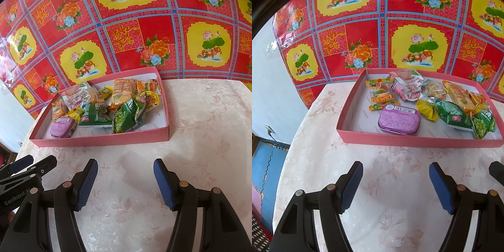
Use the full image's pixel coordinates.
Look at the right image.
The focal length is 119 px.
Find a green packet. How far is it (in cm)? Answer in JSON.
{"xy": [453, 116], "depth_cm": 14.8}
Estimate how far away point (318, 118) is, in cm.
18.3
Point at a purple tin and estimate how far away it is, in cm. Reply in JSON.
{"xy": [399, 120], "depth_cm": 16.2}
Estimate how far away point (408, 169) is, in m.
0.14
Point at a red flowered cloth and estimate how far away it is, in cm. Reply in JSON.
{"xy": [420, 38], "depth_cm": 17.1}
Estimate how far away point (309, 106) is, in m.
0.32
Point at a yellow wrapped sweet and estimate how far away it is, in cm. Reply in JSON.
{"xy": [427, 113], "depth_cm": 17.4}
